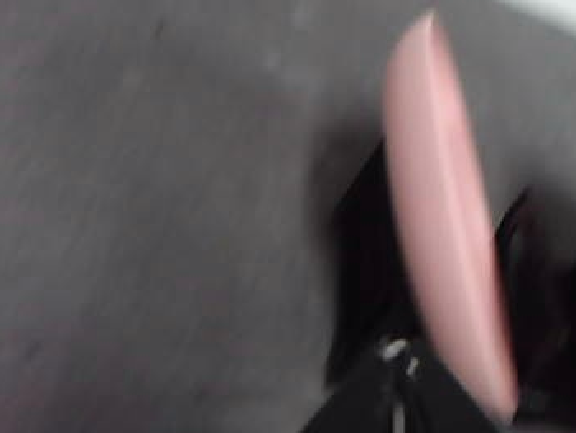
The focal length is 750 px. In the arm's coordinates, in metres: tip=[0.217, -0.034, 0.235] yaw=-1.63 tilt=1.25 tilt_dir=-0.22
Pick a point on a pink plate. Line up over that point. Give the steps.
Pink plate: pixel (445, 218)
Where the gripper would land: below the image
Offset right in the image ~ 0.054 m
Offset up in the image ~ 0.133 m
Image right, in the arm's axes = (cos(yaw), sin(yaw)) = (cos(-1.63), sin(-1.63)) = (-0.059, -0.998)
Image up, in the arm's axes = (-sin(yaw), cos(yaw)) = (0.998, -0.059)
Move = offset right * image right + offset up * image up = 0.054 * (-0.059, -0.998) + 0.133 * (0.998, -0.059) = (0.130, -0.062) m
New position = tip + move = (0.217, -0.034) + (0.130, -0.062) = (0.347, -0.096) m
Length of the move = sqrt(0.130**2 + (-0.062)**2) = 0.144 m
Already lined up (within 0.02 m)? 0.144 >= 0.02, so no
